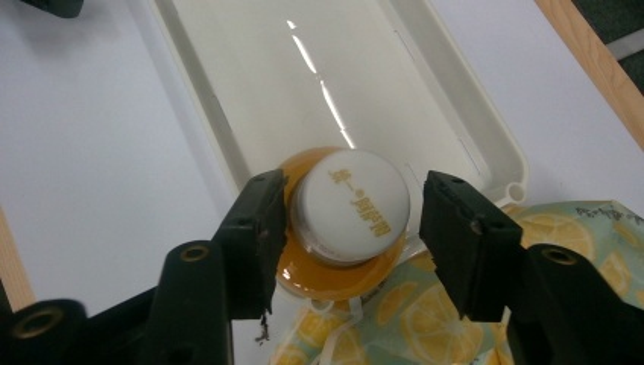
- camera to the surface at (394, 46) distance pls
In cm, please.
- 29.7cm
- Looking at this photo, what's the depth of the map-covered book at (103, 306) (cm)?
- no map-covered book visible
